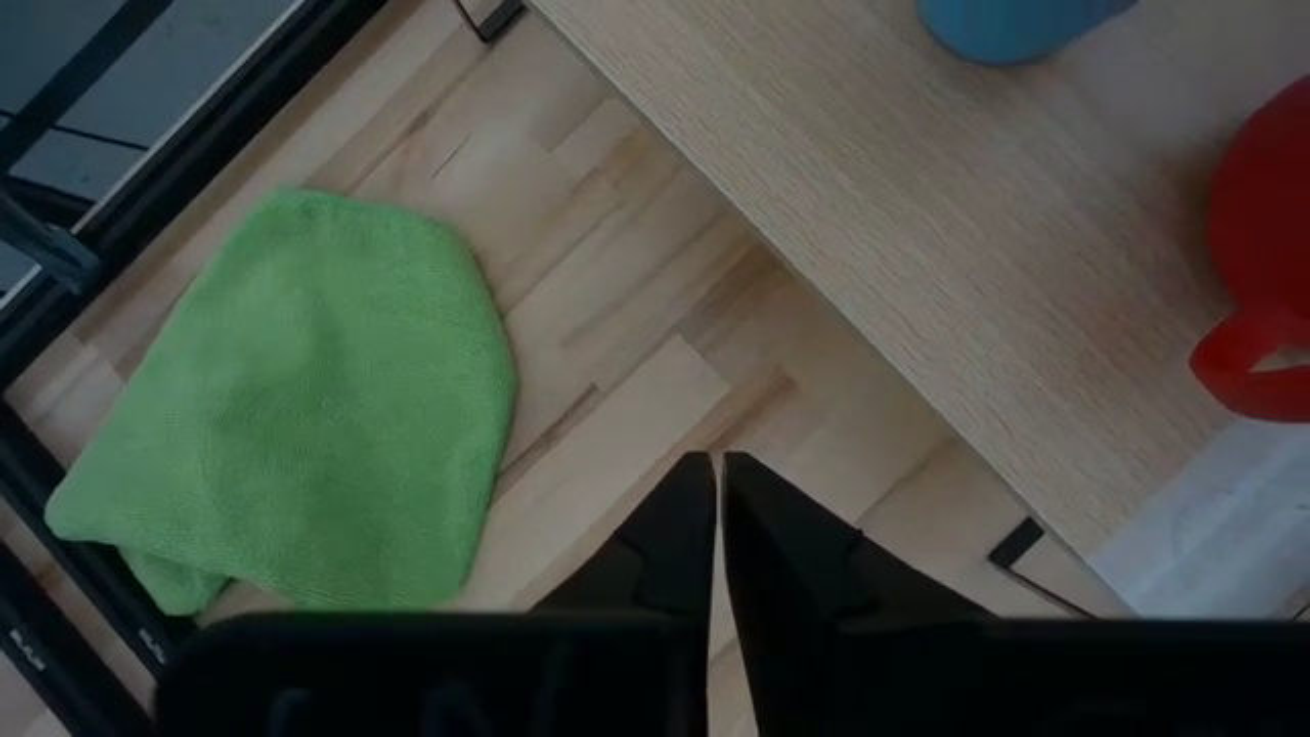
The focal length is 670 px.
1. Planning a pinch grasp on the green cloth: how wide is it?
Around 20.6 cm.
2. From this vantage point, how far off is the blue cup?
Around 17.6 cm.
